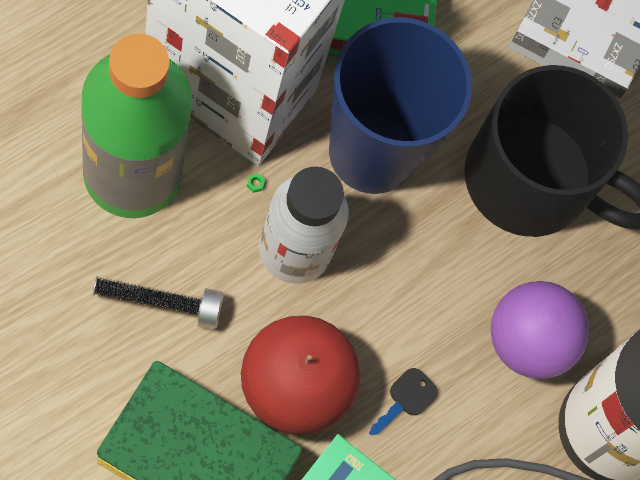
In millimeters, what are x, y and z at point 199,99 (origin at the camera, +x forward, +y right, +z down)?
(1001, -71, -82)

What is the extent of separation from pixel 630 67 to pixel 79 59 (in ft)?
1.11

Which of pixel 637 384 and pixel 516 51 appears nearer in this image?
pixel 637 384

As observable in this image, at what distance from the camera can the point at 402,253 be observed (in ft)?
3.37

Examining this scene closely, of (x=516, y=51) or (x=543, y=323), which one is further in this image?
(x=516, y=51)

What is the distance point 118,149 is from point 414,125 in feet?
0.68

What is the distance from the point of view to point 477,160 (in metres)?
1.01

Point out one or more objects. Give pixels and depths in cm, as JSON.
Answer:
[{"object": "key", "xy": [408, 397], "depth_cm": 99.6}, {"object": "bottle", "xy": [135, 128], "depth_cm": 89.4}]

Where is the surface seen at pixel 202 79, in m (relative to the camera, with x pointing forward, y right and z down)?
(0.973, -0.067, -0.091)

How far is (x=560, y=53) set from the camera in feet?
3.45

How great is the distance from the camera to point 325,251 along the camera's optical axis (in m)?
0.96

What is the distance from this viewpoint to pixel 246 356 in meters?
0.95

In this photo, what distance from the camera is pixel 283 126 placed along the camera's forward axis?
1.02 metres

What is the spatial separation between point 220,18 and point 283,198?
0.11m

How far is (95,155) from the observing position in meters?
0.94

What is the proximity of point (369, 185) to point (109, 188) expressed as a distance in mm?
156

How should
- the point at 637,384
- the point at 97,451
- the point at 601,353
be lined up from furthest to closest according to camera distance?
the point at 601,353, the point at 97,451, the point at 637,384

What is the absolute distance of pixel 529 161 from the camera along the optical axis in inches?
41.38
